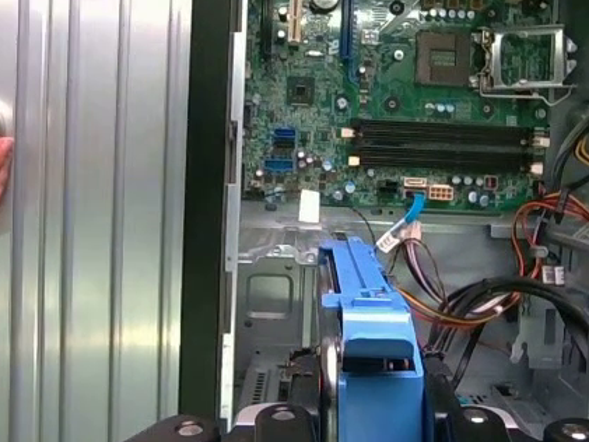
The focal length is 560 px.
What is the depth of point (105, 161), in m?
0.447
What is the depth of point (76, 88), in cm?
44.5
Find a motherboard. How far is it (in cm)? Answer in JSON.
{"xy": [402, 39], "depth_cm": 43.3}
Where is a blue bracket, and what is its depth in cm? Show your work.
Pixel: (379, 375)
Edges: (342, 363), (420, 355)
Apparent size = √((420 - 342)² + (363 - 355)²) = 78 px
True size ≈ 2.0 cm
Distance from the camera = focal length · true size / apparent size = 560 · 2.0 / 78 = 14.4 cm
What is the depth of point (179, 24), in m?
0.446
